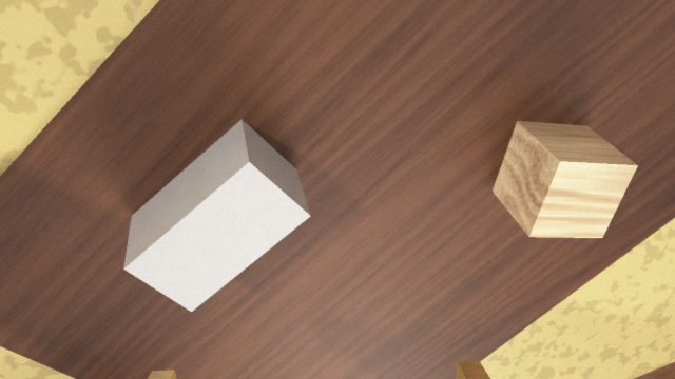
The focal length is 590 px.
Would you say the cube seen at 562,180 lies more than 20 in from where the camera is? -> no
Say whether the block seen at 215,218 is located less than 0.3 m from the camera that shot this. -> yes
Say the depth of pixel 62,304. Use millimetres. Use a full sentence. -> Pixel 62,304 sits 245 mm from the camera.
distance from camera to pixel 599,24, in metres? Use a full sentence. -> The range from the camera to pixel 599,24 is 0.228 m.
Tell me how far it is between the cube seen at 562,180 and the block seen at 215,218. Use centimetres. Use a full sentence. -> The distance from the cube seen at 562,180 to the block seen at 215,218 is 12.9 cm.
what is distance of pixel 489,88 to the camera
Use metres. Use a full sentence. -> Along the camera's viewing axis, pixel 489,88 is 0.233 m out.
